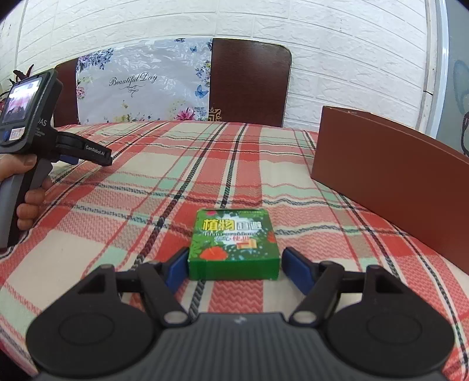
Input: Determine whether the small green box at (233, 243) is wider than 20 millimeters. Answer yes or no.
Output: yes
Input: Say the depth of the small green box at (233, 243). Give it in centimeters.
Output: It's roughly 12.6 centimeters from the lens.
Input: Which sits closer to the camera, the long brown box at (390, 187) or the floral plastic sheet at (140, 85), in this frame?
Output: Going with the long brown box.
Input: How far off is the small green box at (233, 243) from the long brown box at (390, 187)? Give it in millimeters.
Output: It's about 184 millimeters.
